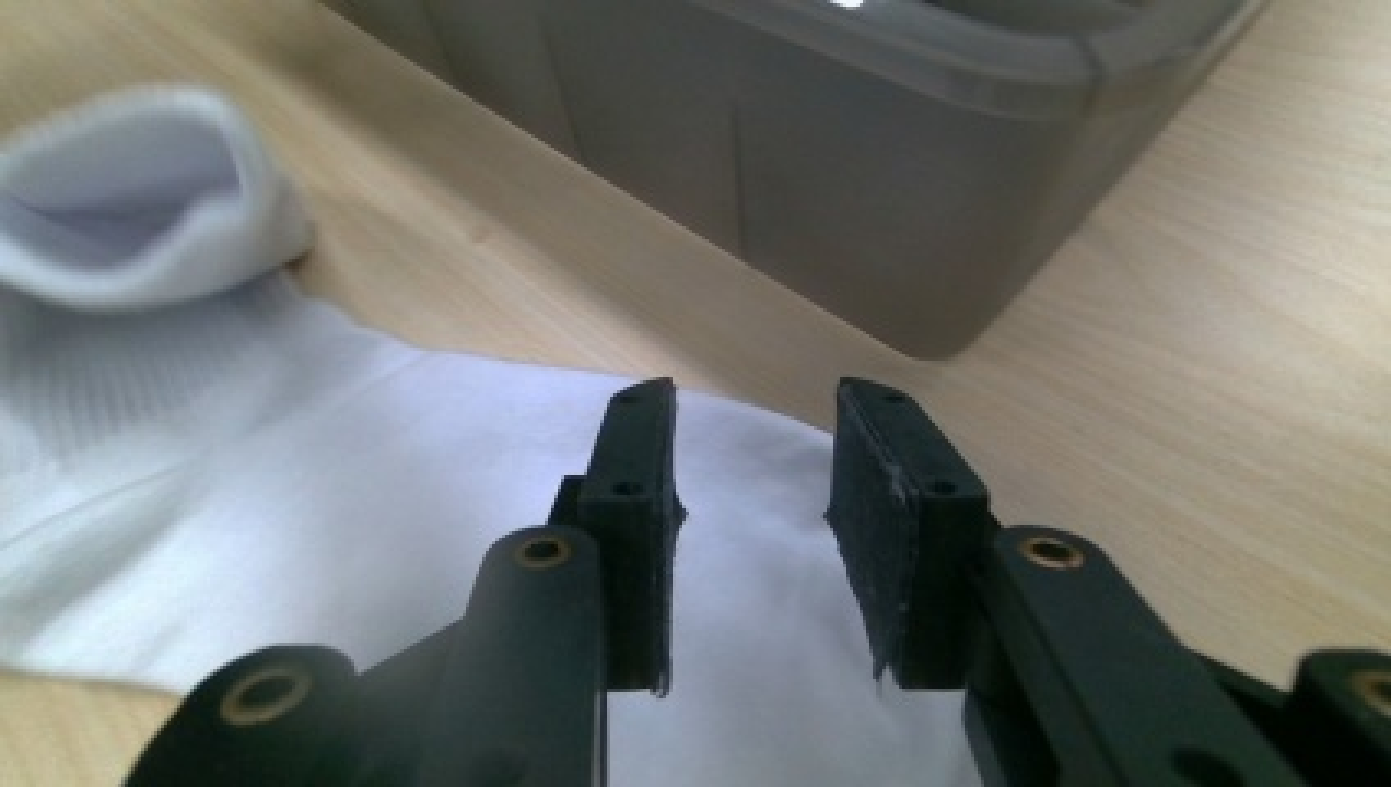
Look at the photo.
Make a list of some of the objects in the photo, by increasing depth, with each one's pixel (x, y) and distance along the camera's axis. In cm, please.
1. gray plastic bin: [900, 168], 11.9 cm
2. white cloth: [205, 464], 15.8 cm

